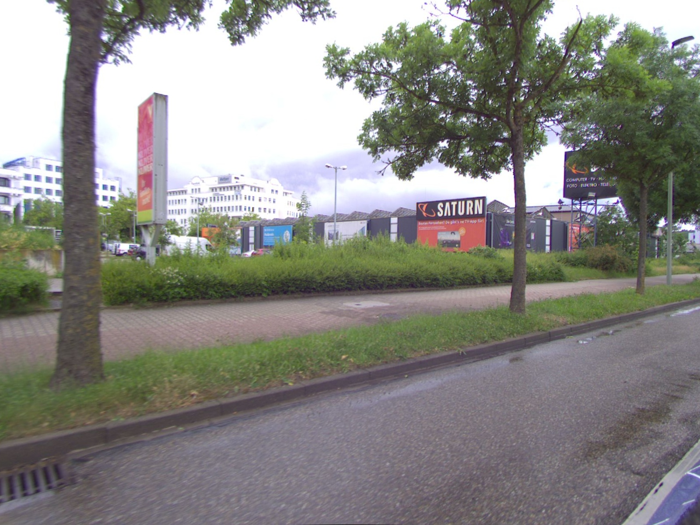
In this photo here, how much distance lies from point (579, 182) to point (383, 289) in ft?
84.6

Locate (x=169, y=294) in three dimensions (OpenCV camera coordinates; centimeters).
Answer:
(-431, 74, 1041)

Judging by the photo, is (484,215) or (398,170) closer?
(398,170)

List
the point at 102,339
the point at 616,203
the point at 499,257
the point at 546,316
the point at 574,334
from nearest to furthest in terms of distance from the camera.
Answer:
1. the point at 102,339
2. the point at 574,334
3. the point at 546,316
4. the point at 499,257
5. the point at 616,203

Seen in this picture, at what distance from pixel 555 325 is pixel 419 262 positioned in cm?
757

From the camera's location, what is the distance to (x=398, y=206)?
46532mm

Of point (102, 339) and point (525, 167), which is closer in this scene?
point (102, 339)

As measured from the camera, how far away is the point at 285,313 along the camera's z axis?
969 cm

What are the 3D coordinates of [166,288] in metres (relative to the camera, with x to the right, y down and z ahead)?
(-4.34, 0.60, 10.33)

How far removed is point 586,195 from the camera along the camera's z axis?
3572cm

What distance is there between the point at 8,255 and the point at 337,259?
1138 cm

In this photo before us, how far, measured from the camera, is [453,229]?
39.3 meters

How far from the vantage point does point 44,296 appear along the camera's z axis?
924cm

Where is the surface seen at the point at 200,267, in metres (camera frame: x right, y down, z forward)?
(-3.86, 0.12, 11.22)

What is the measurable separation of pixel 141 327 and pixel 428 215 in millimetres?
35360

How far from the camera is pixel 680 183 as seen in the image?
20704 millimetres

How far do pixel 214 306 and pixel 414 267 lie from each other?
8171 mm

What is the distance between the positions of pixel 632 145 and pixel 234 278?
1384 cm

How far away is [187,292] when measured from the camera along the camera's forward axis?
1068cm

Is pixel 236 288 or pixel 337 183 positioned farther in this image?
pixel 337 183

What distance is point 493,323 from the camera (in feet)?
27.4

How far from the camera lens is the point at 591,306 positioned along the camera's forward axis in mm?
11004

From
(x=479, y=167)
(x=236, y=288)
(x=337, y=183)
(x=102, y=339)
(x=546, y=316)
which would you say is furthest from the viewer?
(x=337, y=183)
